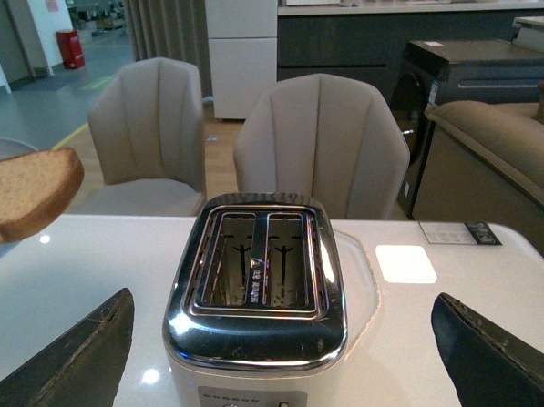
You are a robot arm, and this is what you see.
By how much should the gripper move forward to bring its tips level with the bread @ (11, 195)?
about 6.3 inches
How far is the toaster @ (257, 291) from the end of the gripper fingers?
about 8.8 inches
If the gripper were to line up with the bread @ (11, 195), would it shift left or right?
left
